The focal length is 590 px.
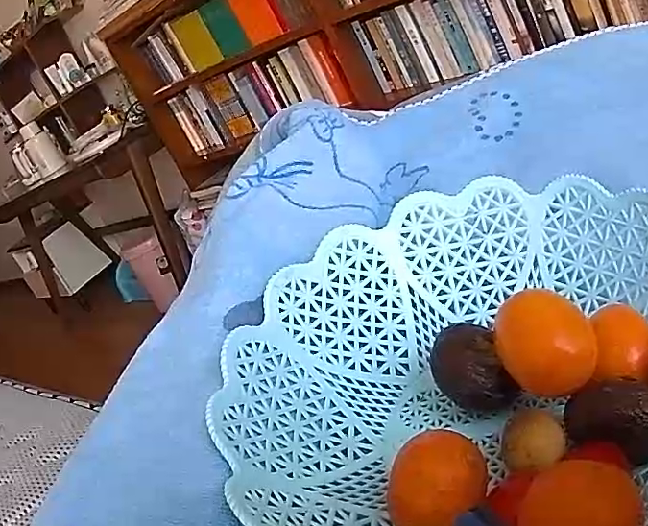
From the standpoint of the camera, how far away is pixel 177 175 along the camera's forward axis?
2173 mm

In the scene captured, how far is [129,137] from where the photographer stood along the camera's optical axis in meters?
1.911

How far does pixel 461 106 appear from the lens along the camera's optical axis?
1.707 feet

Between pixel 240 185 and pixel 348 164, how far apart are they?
7.4 centimetres

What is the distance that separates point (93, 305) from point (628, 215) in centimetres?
297.0

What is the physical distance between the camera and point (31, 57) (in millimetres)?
2167

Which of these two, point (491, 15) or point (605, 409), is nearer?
point (605, 409)

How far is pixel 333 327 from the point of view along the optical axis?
272mm

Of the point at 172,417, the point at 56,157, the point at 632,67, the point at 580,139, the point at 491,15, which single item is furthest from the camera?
the point at 56,157

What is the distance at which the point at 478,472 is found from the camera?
0.179 meters

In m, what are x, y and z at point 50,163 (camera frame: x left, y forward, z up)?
(1.129, 2.285, 0.450)

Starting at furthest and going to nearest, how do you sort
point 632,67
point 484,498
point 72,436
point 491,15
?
point 491,15 > point 72,436 > point 632,67 > point 484,498

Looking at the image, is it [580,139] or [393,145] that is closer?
[580,139]

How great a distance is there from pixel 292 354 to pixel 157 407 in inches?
2.49

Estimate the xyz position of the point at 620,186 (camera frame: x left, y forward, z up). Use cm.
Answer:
(-18.9, 33.9, 5.3)

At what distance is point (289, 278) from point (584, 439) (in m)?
0.145

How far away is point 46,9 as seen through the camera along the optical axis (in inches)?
82.96

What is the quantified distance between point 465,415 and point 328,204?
0.175 metres

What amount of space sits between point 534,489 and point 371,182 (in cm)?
26.6

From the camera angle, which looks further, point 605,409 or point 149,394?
point 149,394

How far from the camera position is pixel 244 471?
0.190m

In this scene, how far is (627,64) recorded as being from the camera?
1.534 ft

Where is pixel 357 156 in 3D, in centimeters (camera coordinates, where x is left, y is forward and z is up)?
(-2.5, 40.9, 7.4)
